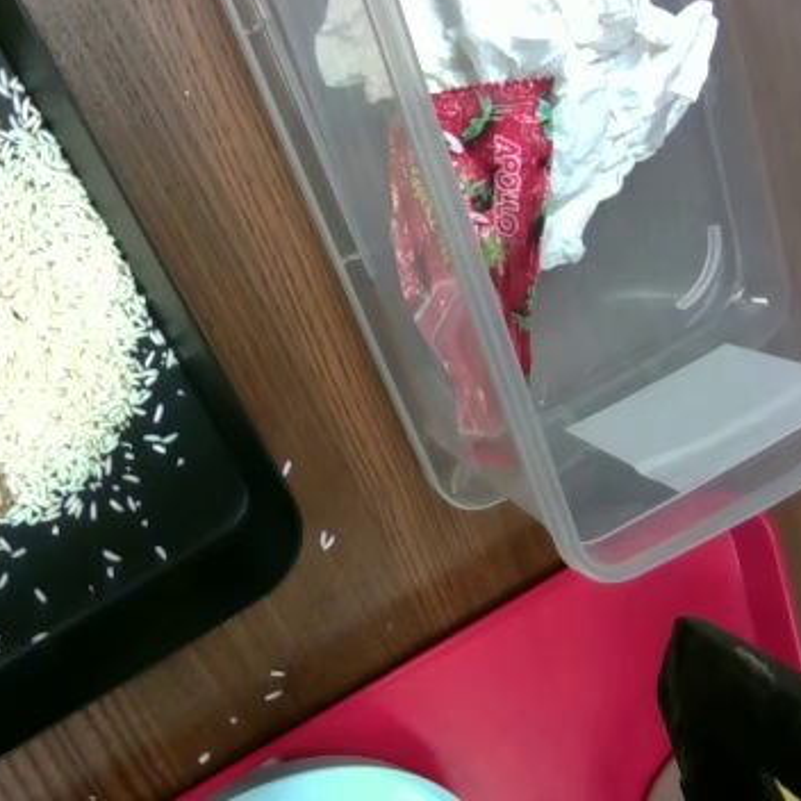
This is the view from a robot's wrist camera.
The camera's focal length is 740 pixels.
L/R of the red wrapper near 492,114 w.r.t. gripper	right
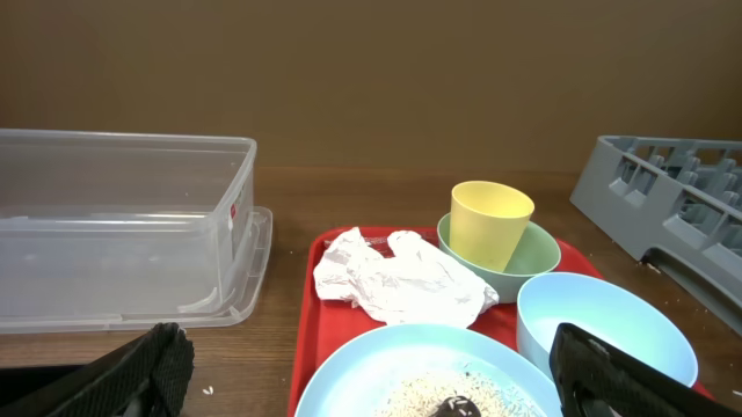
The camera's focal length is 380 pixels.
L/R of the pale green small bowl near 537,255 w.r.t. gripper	right
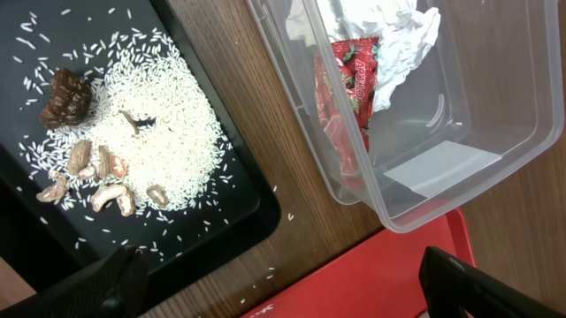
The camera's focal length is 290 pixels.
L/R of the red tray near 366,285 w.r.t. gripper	right
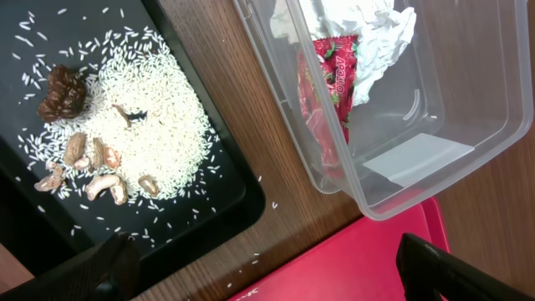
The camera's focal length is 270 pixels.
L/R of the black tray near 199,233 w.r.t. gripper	left
